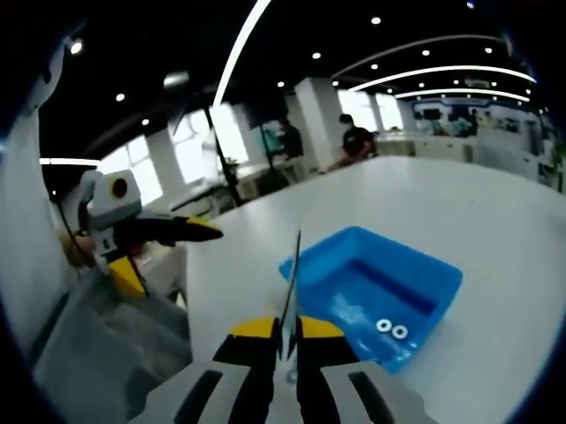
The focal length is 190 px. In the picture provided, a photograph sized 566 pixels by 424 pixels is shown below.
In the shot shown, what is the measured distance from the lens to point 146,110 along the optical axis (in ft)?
7.38

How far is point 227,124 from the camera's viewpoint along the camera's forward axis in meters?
3.52

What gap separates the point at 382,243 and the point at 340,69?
4487 mm

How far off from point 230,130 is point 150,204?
2.40 meters

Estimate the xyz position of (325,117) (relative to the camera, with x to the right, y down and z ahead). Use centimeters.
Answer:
(82.6, -224.2, 333.6)

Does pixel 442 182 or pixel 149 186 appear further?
pixel 149 186

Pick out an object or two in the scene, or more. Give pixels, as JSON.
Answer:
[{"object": "tweezers", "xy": [286, 325]}]

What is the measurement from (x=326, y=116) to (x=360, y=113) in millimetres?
1671

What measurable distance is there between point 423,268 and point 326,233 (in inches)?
8.60

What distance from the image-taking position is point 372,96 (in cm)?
414.9

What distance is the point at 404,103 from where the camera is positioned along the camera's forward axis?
3.97 meters

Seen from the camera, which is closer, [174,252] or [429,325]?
[429,325]

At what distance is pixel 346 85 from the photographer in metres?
3.79

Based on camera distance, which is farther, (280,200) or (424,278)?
(280,200)

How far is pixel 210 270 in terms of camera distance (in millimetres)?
346

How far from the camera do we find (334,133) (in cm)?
352.6

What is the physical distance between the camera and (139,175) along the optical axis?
9.947 feet

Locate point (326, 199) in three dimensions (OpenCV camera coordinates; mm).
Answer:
(121, -78, 541)
